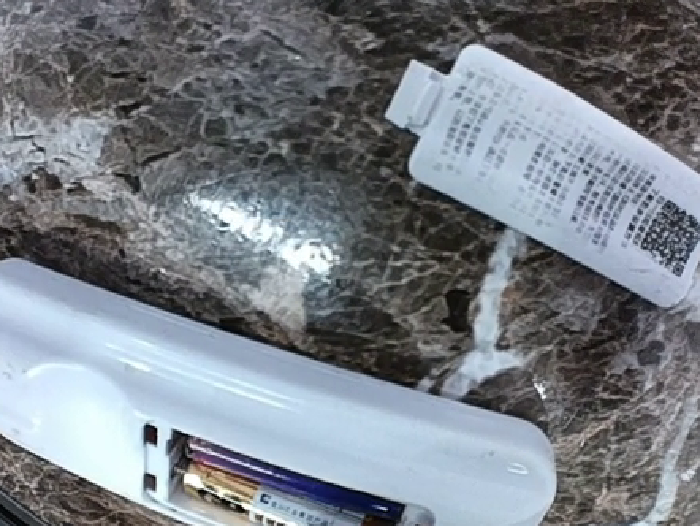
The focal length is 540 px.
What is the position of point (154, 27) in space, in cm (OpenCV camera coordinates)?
(-3.6, -4.4, 9.0)

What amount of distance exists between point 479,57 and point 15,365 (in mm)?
107

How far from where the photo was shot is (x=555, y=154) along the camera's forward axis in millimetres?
82

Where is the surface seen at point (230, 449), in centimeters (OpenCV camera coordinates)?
(-2.2, 3.4, 9.4)

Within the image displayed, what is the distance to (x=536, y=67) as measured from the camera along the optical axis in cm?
8.1

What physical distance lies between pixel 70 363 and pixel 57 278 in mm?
19

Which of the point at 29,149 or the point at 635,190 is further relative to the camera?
the point at 29,149

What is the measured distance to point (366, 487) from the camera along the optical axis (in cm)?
9.0

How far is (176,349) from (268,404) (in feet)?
0.066

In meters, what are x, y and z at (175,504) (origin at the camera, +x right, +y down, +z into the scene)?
(-0.037, 0.050, 0.102)

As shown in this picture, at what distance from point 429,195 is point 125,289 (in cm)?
6.7

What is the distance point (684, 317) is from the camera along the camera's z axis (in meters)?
0.090

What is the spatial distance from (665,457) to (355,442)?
0.230 ft

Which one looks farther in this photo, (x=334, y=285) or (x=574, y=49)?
(x=334, y=285)

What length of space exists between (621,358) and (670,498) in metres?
0.043

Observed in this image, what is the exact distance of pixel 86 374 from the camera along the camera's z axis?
0.311 ft

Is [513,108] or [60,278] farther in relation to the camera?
[60,278]

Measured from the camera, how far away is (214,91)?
0.092m

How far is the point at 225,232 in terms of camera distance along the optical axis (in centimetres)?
10.1

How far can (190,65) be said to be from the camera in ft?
0.300

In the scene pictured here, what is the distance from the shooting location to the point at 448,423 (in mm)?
92
